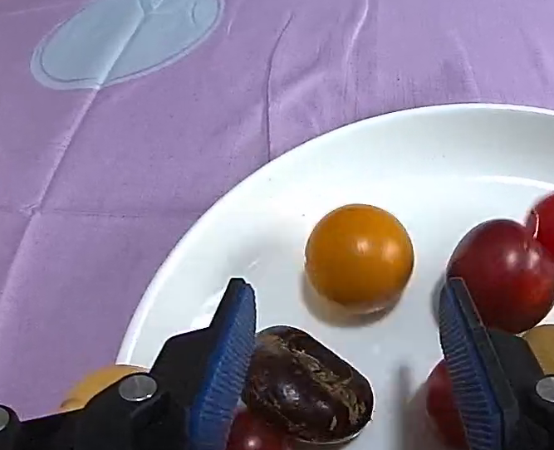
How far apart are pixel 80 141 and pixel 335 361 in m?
0.217

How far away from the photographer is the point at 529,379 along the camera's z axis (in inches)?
3.12

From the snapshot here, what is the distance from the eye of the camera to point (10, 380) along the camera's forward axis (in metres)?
0.203

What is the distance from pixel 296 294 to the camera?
0.197 m

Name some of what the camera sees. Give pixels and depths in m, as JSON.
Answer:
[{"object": "dark mottled fruit", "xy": [307, 386], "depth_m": 0.139}]

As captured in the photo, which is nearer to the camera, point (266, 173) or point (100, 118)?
point (266, 173)

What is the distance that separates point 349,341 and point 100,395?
12.0cm

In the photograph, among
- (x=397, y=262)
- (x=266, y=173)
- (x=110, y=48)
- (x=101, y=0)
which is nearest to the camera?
(x=397, y=262)

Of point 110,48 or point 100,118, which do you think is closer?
point 100,118

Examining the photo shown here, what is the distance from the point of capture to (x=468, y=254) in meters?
0.155

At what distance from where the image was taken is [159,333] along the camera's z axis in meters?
0.170

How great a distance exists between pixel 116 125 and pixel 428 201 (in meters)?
0.192

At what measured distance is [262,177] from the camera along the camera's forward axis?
0.200m

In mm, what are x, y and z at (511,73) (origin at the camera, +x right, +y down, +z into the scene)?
(140, -90, 274)

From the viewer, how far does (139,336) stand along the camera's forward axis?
0.546 ft

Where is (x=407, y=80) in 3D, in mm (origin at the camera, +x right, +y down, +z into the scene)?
(75, -84, 282)

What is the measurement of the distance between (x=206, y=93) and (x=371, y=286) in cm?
18.3

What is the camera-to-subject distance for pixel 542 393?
0.073 m
